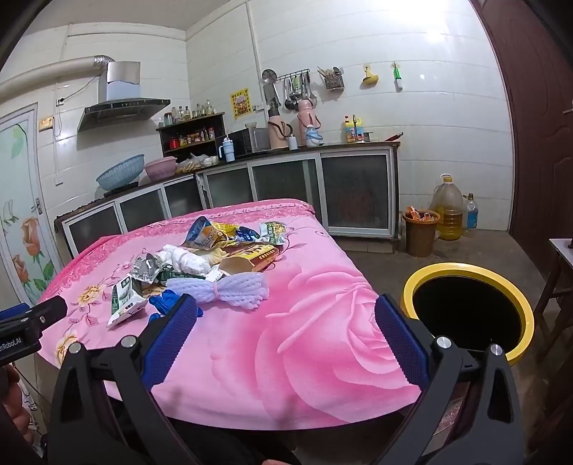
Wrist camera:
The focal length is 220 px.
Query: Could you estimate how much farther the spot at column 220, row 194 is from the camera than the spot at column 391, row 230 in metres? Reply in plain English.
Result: Looks like 0.64 m.
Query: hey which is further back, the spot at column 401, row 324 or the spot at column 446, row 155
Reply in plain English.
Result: The spot at column 446, row 155 is further away.
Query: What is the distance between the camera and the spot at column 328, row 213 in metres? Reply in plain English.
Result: The depth is 1.53 m.
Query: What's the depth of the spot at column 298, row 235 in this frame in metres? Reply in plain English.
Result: Depth: 0.53 m.
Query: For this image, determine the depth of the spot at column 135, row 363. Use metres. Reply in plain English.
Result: 0.05 m, roughly.
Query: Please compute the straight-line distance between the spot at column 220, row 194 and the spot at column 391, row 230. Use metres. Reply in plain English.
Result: Estimated: 1.49 m.
